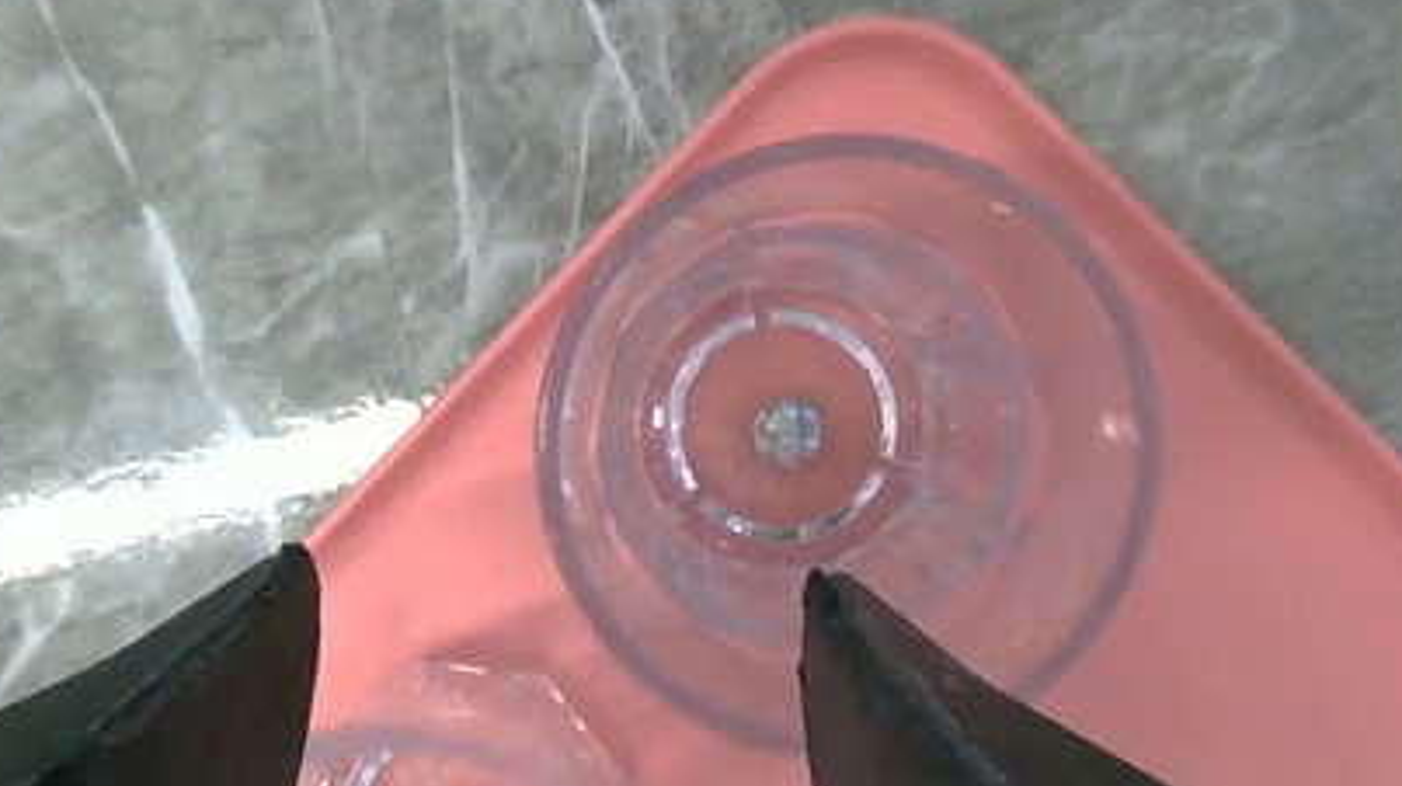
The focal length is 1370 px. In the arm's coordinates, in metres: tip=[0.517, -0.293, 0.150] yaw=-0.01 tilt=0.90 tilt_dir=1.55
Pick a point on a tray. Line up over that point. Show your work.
Tray: at (1313, 599)
Where the gripper would land: (576, 534)
Offset right in the picture ~ 0.146 m
Offset up in the picture ~ -0.012 m
Picture right, in the arm's axes = (cos(yaw), sin(yaw)) = (cos(-0.01), sin(-0.01)) = (1.000, -0.010)
Picture up, in the arm's axes = (-sin(yaw), cos(yaw)) = (0.010, 1.000)
Move = offset right * picture right + offset up * picture up = 0.146 * (1.000, -0.010) + (-0.012) * (0.010, 1.000) = (0.146, -0.013) m
Target = tip + move = (0.517, -0.293) + (0.146, -0.013) = (0.663, -0.306) m
Distance to move = sqrt(0.146**2 + (-0.013)**2) = 0.147 m
Already lined up (within 0.02 m)? 0.147 >= 0.02, so no
